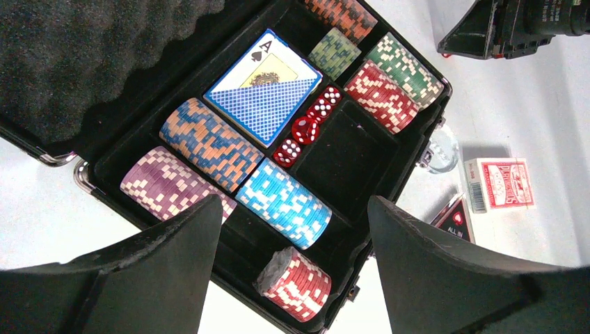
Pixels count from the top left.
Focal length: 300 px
<question>How far is the red die located at (306, 125) from the end effector fingertips?</question>
<answer>12.3 cm.</answer>
<question>distance from fingertips to the case located at (357, 163)?</question>
<answer>15.9 cm.</answer>
